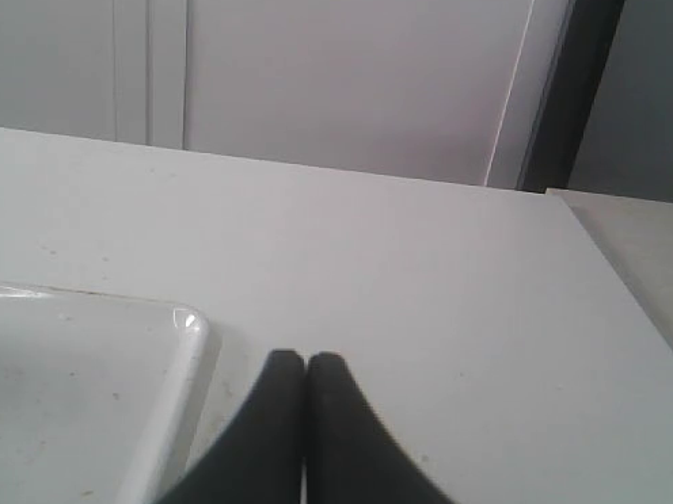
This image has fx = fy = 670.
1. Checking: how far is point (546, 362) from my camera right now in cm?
About 48 cm.
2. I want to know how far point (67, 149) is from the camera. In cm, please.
About 74 cm.
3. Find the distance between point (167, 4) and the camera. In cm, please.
About 88 cm.
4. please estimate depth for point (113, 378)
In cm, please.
About 41 cm.
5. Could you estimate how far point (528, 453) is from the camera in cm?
About 40 cm.
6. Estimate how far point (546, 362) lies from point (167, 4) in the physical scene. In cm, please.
About 69 cm.
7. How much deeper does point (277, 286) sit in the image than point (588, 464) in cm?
About 13 cm.
